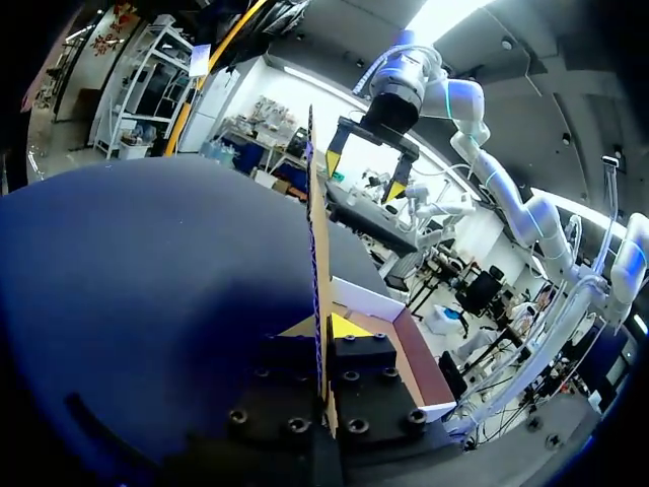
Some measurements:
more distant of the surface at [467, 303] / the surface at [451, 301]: The surface at [451, 301]
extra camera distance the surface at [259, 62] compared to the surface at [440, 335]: 1.19 meters
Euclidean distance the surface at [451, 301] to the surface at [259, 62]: 6.70 meters
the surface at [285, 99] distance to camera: 4.14 meters
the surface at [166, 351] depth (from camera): 0.11 meters
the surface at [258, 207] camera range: 0.49 meters
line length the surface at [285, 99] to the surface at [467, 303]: 5.46 meters
